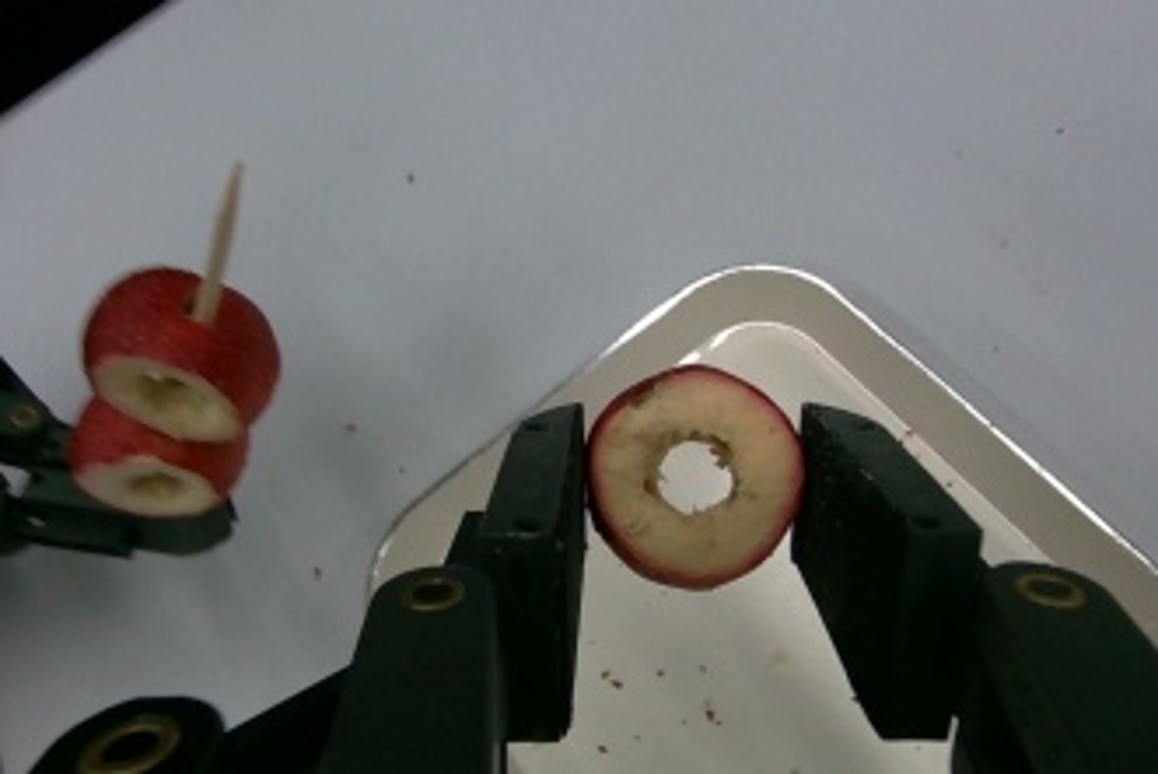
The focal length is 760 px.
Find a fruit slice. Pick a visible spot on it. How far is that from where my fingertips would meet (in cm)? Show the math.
Where the fingertips would meet: at (685, 460), depth: about 11.2 cm
Fruit slice: at (694, 548), depth: about 8.1 cm
Forward = object depth - fingertip depth = 8.1 - 11.2 = -3.1 cm
Right of the fingertips: about -0.1 cm
Down from the fingertips: about 0.8 cm
Total distance = sqrt(forward^2 + right^2 + down^2) = sqrt((-3.1)^2 + (-0.1)^2 + 0.8^2) = 3.2 cm
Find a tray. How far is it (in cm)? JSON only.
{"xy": [722, 744], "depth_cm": 17.5}
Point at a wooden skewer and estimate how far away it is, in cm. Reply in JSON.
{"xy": [208, 302], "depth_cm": 12.9}
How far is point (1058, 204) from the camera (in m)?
0.208
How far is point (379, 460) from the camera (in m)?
0.234
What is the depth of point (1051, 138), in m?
0.217
